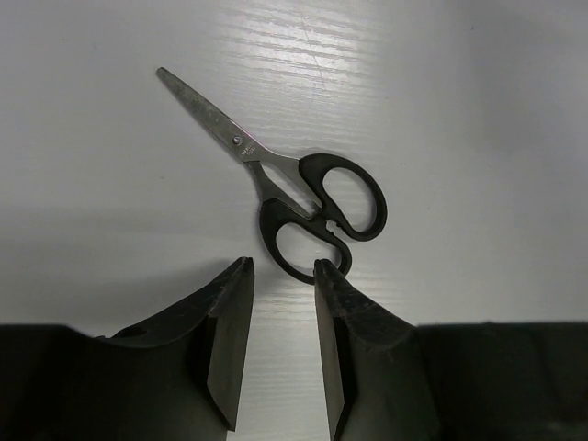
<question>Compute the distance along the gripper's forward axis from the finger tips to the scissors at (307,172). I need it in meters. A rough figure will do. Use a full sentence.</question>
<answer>Projected onto the approach axis, the distance from the fingertips to the scissors at (307,172) comes to 0.04m.</answer>
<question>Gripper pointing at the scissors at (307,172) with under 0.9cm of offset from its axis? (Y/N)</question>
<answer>N</answer>
